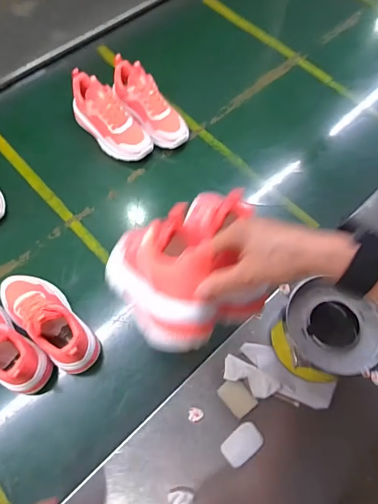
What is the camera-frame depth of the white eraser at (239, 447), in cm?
54.7
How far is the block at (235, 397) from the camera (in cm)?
57.4
